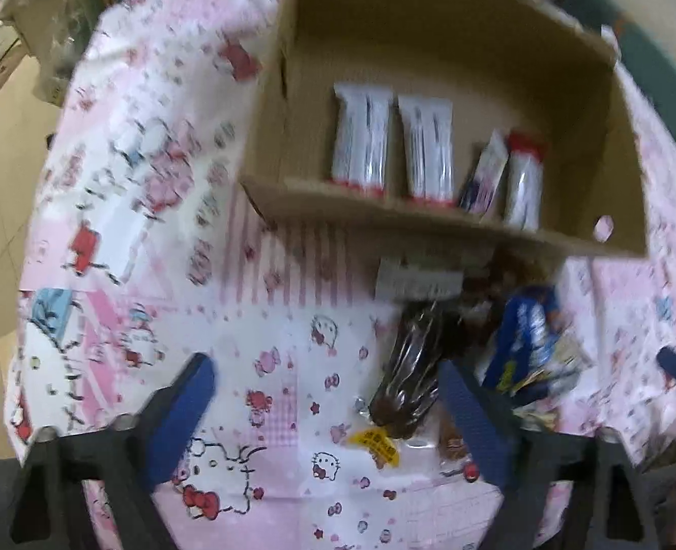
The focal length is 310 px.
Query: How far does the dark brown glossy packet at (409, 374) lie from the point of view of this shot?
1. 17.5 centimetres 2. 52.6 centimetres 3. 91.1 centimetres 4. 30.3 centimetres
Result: 1. 17.5 centimetres
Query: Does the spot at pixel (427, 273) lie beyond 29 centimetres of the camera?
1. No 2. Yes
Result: 1. No
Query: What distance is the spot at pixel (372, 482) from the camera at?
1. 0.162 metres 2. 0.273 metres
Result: 1. 0.162 metres
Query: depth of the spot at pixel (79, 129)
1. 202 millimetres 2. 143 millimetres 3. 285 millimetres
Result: 1. 202 millimetres
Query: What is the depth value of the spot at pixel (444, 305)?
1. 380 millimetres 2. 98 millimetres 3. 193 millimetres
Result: 3. 193 millimetres
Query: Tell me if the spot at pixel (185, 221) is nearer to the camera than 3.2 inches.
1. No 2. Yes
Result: 1. No
